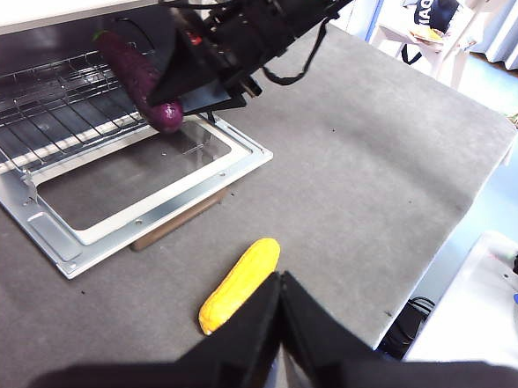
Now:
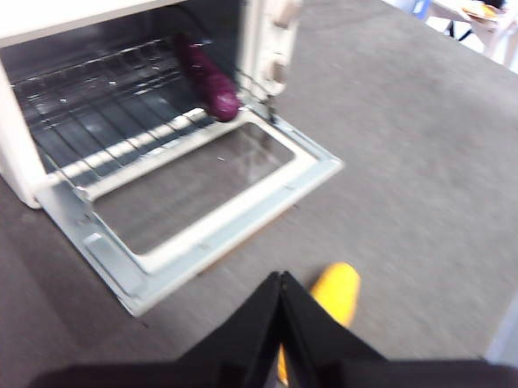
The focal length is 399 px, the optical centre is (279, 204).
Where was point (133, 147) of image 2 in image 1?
[79, 141]
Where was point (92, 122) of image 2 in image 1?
[43, 121]
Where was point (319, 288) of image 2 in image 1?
[244, 257]
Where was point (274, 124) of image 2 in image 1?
[214, 123]
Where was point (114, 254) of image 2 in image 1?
[54, 229]
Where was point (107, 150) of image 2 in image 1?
[55, 144]
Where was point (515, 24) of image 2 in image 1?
[458, 45]
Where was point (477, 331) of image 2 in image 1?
[387, 295]
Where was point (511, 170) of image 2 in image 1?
[430, 164]
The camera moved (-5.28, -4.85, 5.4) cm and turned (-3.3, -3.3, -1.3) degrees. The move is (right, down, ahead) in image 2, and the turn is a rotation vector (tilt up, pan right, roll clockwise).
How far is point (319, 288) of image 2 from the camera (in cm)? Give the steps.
Same point in image 1: (244, 257)
Lens distortion: small
Without the rotation = (244, 257) rotated by (3.3, 3.3, 1.3) degrees = (266, 233)
Shift in y = 233 - 288 = -55 px
Pixels from centre = 233 - 204 = 29 px
Depth = (focal length * move down - pixels from centre * move ahead) / shift = (399 * (-4.85) - 29 * 5.4) / (-55) = (-1935.15 - 156.6) / (-55) = -2091.75 / (-55) = 38.0 cm
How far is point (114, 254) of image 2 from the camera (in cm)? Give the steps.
Same point in image 1: (54, 229)
Lens distortion: small
Without the rotation = (54, 229) rotated by (3.3, 3.3, 1.3) degrees = (83, 201)
Shift in y = 201 - 254 = -53 px
Pixels from centre = 201 - 204 = -3 px
Depth = (focal length * move down - pixels from centre * move ahead) / shift = (399 * (-4.85) - (-3) * 5.4) / (-53) = (-1935.15 - (-16.2)) / (-53) = -1918.95 / (-53) = 36.2 cm
